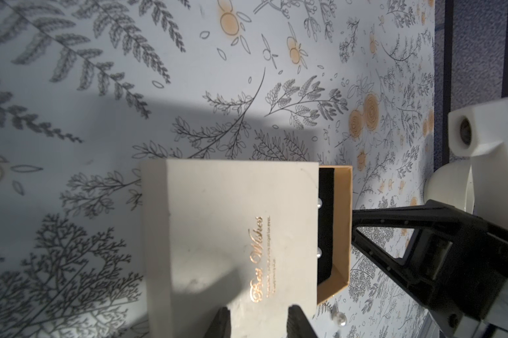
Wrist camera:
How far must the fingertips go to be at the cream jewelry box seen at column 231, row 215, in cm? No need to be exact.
4 centimeters away.
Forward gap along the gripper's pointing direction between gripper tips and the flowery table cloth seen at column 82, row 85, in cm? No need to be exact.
Something like 3 centimeters.
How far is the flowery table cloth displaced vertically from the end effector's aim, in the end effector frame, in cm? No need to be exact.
Shift 8 centimeters up to line up.
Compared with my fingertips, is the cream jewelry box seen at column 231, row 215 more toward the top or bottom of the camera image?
The cream jewelry box seen at column 231, row 215 is closer to the top edge than the fingertips.
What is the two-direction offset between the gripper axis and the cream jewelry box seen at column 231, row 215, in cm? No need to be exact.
Move 1 centimeter left and 4 centimeters up.
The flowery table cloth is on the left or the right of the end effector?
It's left for the flowery table cloth.
